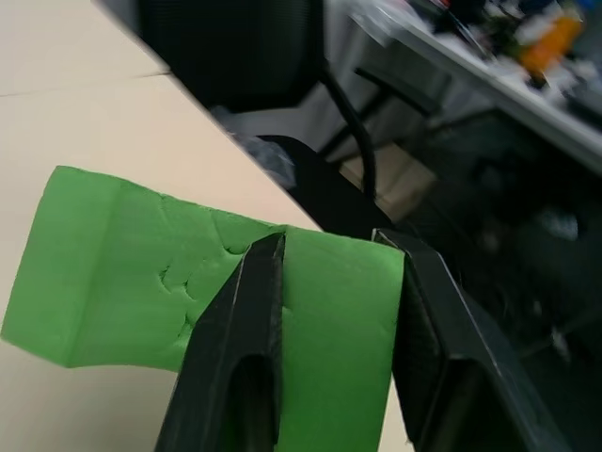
Input: Depth reading at the green foam block seen at (123,274)? Tell me briefly.
Output: It's about 0.091 m away.
Input: Which sits further from the lens, the point at (39,223) or the point at (197,348)? Tell me briefly.
Output: The point at (39,223) is the more distant one.
Input: Depth reading at the point at (102,244)? Tell me briefly.
Output: Estimated at 0.091 m.
Input: Tell me the distance from the viewpoint to the point at (340,404). Tell me briefly.
Output: 0.072 m, roughly.
Input: The point at (340,404) to the green foam block seen at (123,274), how far? Tell me briefly.
Output: Around 0.059 m, point to point.
Input: What's the depth of the point at (127,348) in this frame? Tell me briefly.
Output: Estimated at 0.089 m.
Input: How far from the camera would you say the point at (280,51) is? Tell me briefly.
Output: The camera is 0.815 m from the point at (280,51).
